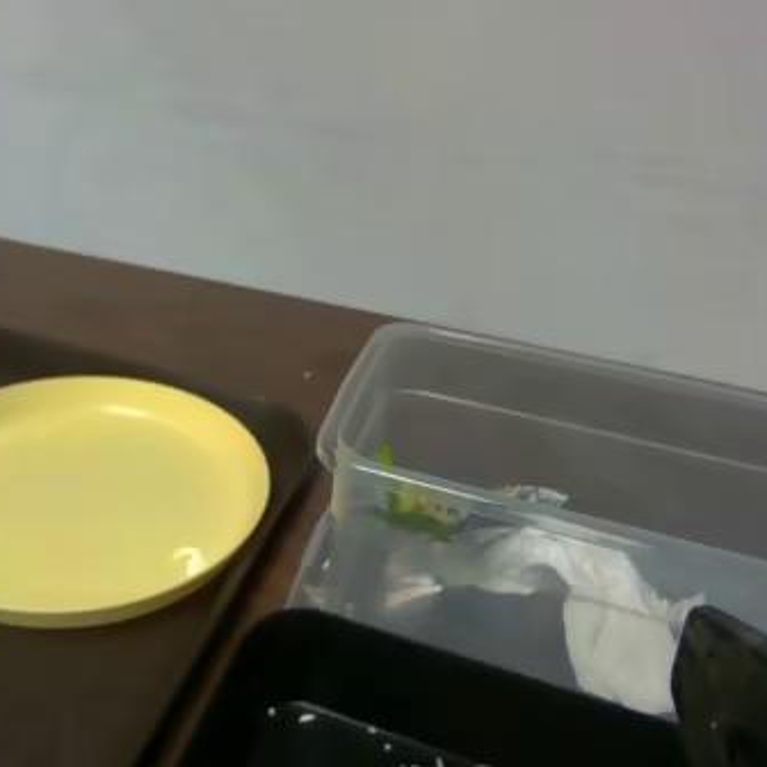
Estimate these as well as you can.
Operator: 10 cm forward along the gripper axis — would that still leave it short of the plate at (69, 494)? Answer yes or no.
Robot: Yes
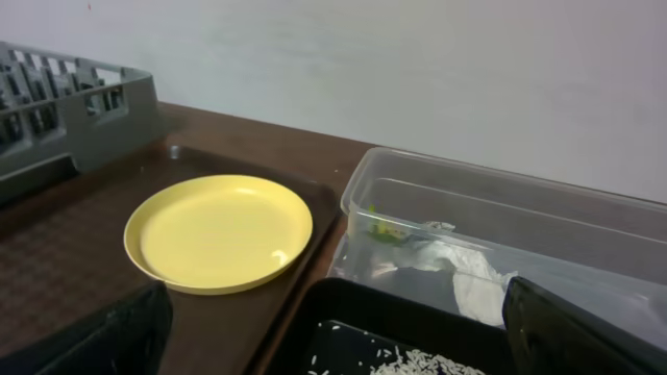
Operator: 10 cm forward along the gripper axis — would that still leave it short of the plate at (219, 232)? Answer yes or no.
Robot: Yes
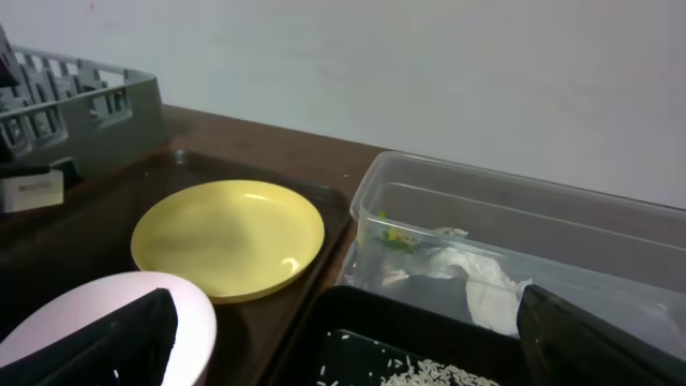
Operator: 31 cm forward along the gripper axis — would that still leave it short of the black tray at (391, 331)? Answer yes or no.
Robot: No
